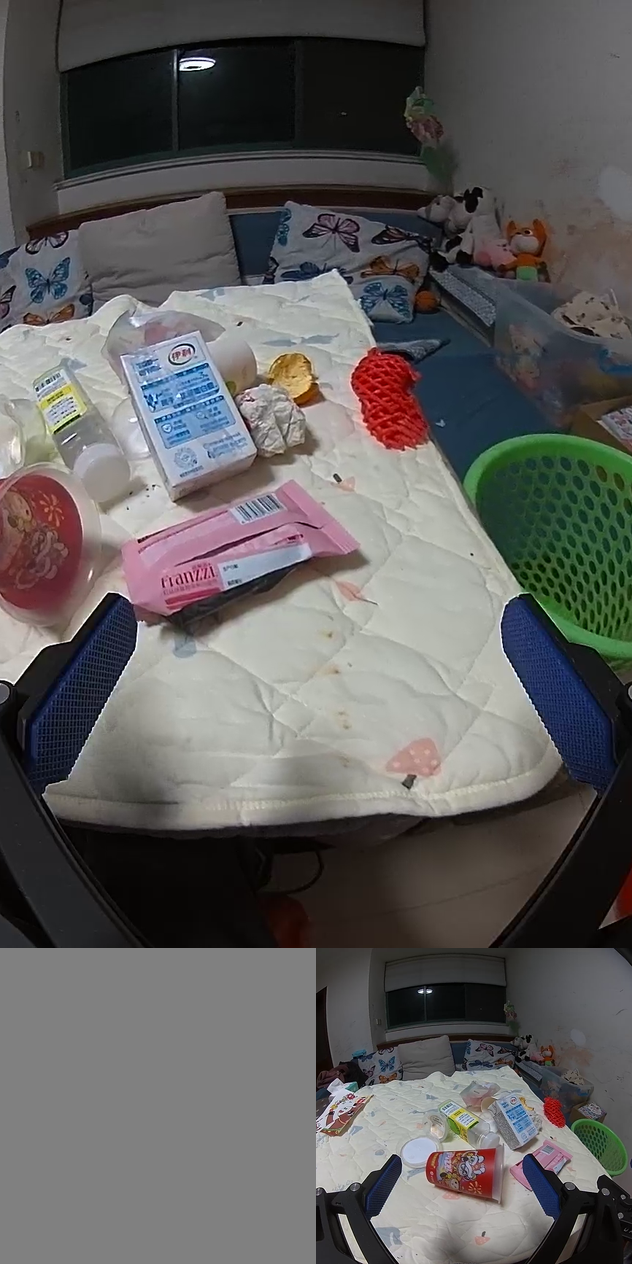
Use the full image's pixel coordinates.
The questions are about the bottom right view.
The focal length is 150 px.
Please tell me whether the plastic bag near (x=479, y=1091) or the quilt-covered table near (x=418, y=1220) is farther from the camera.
plastic bag
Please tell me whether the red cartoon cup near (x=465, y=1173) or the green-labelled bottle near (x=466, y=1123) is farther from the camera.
green-labelled bottle
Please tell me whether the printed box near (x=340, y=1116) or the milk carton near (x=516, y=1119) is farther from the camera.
printed box
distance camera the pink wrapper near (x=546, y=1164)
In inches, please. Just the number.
8.9
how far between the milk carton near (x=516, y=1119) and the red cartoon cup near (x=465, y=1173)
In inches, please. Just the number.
6.4
